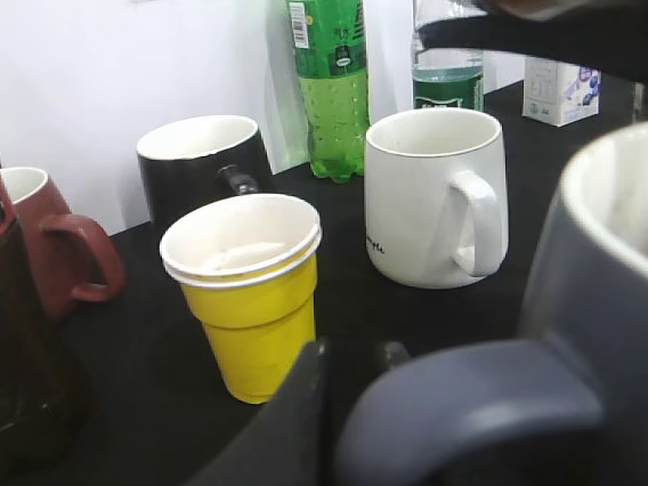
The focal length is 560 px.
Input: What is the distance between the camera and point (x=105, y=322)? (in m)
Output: 0.351 m.
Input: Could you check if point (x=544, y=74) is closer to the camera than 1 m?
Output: Yes.
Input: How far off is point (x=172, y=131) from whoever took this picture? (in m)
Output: 0.405 m.
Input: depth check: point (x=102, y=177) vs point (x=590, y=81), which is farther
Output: Point (x=590, y=81).
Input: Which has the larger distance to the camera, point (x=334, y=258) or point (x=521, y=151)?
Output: Point (x=521, y=151).
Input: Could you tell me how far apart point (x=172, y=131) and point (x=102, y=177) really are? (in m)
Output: 0.079 m.
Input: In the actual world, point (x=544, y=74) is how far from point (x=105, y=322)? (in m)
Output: 0.443 m.
